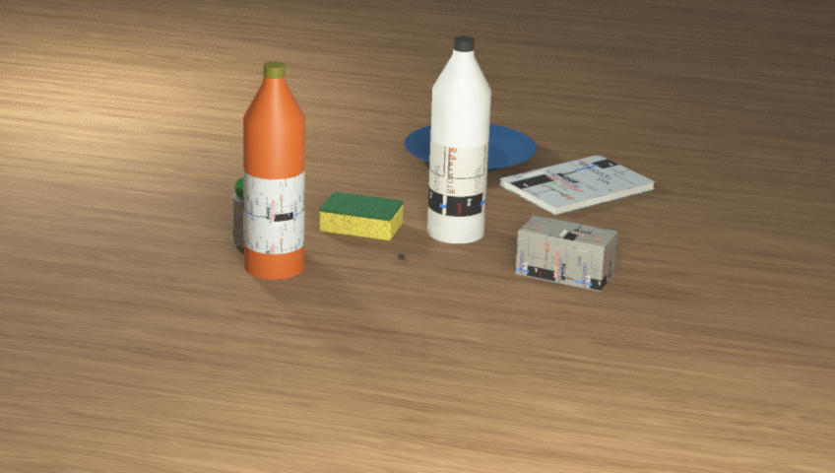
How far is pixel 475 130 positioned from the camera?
2.724 meters

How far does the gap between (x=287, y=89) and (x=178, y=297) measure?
0.331 metres

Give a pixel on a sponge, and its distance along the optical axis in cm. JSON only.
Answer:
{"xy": [360, 216], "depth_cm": 278.8}

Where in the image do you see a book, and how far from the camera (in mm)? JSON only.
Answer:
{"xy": [577, 184], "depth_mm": 2992}

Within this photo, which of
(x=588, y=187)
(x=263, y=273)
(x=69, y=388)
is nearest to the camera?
(x=69, y=388)

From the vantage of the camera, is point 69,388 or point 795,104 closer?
point 69,388

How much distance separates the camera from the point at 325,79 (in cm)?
348.1

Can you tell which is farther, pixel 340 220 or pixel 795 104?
pixel 795 104

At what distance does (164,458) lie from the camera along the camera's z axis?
2.183 m

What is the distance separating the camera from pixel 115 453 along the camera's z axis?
2.190 m

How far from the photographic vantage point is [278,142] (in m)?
2.570

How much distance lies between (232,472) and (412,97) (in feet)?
4.497

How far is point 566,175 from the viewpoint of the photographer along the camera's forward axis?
3.027 metres

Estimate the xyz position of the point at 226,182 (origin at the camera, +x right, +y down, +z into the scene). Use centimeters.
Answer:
(-31.1, -8.8, 298.8)

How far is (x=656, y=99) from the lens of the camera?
3436 millimetres

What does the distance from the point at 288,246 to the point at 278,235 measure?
25 mm

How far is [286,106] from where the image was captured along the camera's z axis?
101.14 inches

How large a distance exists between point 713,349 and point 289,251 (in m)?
0.621

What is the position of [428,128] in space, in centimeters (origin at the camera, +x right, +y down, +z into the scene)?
(2.0, -18.8, 318.7)
